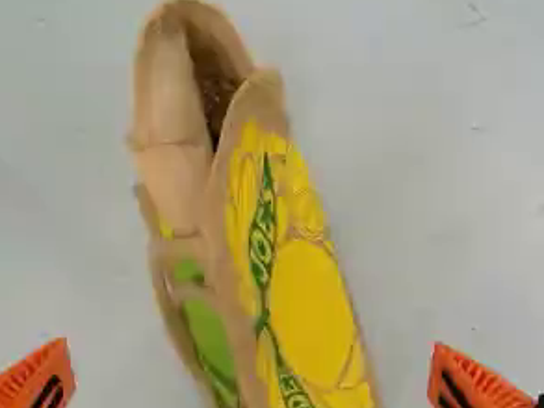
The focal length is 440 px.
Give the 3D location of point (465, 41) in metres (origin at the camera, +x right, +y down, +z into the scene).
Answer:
(0.249, -0.207, 0.610)

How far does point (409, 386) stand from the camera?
1.967 feet

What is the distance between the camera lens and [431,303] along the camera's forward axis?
60.3 cm

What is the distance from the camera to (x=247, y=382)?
0.962ft

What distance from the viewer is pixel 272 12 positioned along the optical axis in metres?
0.607

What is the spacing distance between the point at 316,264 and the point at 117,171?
30.2 centimetres

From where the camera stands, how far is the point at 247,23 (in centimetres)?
60.5

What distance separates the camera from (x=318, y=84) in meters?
0.607

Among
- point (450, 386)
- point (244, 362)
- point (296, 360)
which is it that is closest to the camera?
point (450, 386)

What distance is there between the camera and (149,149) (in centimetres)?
31.1

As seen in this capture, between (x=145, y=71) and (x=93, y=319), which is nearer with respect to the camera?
(x=145, y=71)

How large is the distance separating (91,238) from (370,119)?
1.339 ft

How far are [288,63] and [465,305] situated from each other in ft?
1.319

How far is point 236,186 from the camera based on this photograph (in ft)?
1.122

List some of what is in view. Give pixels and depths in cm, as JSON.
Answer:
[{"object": "tan bag", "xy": [301, 306], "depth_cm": 43.9}]

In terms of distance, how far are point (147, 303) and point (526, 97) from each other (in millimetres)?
574

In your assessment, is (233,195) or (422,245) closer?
(233,195)

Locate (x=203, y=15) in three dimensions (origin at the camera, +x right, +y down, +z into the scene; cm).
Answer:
(-4.6, -12.4, 31.0)
